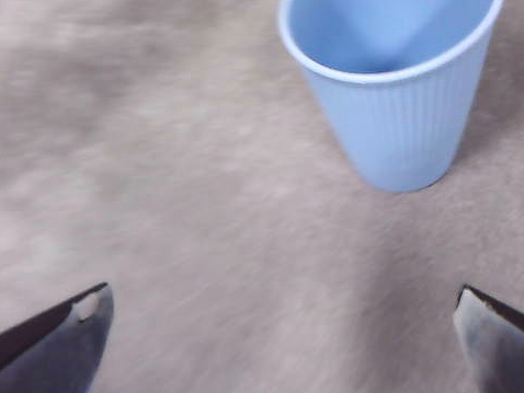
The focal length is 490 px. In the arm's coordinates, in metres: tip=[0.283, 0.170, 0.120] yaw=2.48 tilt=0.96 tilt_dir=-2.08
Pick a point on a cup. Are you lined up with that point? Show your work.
Cup: at (398, 83)
Spot straight below the gripper: (336, 389)
Offset right in the image: about 0.039 m
Offset up in the image: about 0.077 m
Image right, in the arm's axes = (cos(yaw), sin(yaw)) = (cos(2.48), sin(2.48)) = (-0.789, 0.614)
Image up, in the arm's axes = (-sin(yaw), cos(yaw)) = (-0.614, -0.789)
Move = offset right * image right + offset up * image up = 0.039 * (-0.789, 0.614) + 0.077 * (-0.614, -0.789) = (-0.078, -0.037) m
Target = tip + move = (0.283, 0.170) + (-0.078, -0.037) = (0.205, 0.133) m
Length of the move = sqrt((-0.078)^2 + (-0.037)^2) = 0.086 m
Lined up (within 0.02 m)? 0.086 >= 0.02, so no
